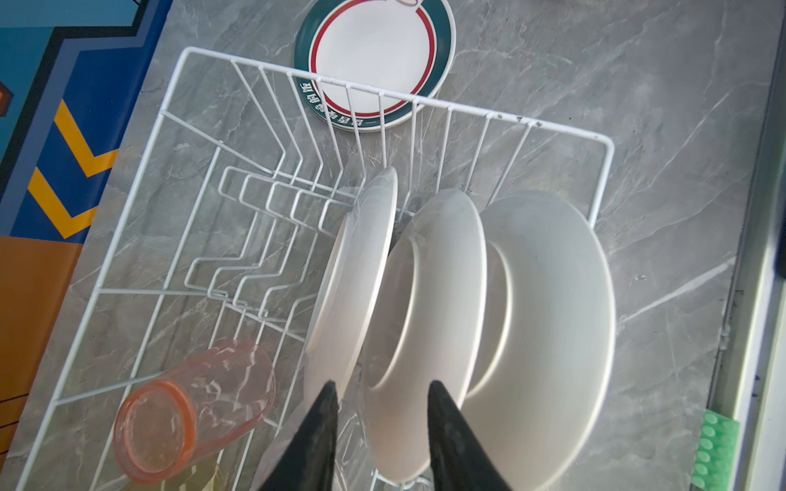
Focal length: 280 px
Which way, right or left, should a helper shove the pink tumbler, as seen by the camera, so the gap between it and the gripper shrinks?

right

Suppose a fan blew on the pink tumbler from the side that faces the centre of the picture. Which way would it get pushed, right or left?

left

